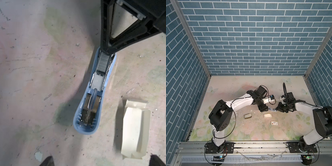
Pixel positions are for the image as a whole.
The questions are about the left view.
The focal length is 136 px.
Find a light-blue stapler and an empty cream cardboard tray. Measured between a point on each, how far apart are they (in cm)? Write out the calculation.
Light-blue stapler: pixel (92, 95), depth ≈ 17.2 cm
Empty cream cardboard tray: pixel (135, 129), depth ≈ 18.3 cm
Gap across the image ≈ 7.2 cm
Depth gap = 18.3 - 17.2 = 1.1 cm
Total distance = √(gap across the image² + depth gap²) = √(7.2² + 1.1²) = 7.3 cm
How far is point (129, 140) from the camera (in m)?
0.180
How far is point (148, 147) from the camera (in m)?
0.183
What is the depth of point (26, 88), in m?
0.181
